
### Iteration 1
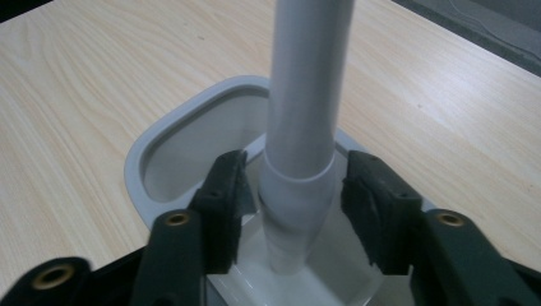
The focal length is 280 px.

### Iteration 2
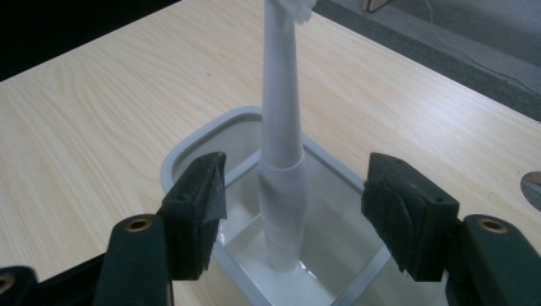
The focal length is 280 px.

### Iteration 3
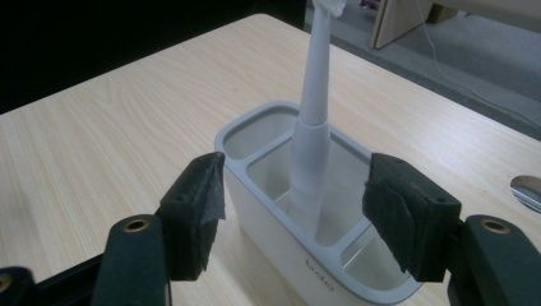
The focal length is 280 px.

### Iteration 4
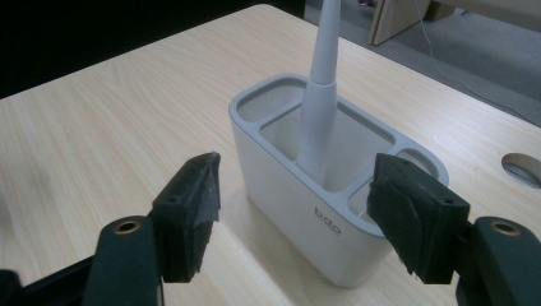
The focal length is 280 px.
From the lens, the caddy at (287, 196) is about 8 inches away.
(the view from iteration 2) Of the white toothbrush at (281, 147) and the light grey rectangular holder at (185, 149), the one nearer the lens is the white toothbrush.
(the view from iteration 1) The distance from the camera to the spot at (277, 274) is 7 inches.
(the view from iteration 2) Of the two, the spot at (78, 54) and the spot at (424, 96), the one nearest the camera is the spot at (424, 96).
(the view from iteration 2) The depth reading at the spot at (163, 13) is 17 inches.
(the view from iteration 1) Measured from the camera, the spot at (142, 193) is 4 inches away.
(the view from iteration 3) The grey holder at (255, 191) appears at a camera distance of 6 inches.
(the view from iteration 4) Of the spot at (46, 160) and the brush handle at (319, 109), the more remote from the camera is the spot at (46, 160).
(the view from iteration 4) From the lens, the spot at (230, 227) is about 10 inches away.
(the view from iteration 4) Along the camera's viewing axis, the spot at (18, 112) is 15 inches out.
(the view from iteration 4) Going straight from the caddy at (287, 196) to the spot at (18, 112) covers 16 inches.
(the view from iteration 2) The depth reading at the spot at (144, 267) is 2 inches.
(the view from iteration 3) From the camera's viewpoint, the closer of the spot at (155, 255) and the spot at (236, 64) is the spot at (155, 255).
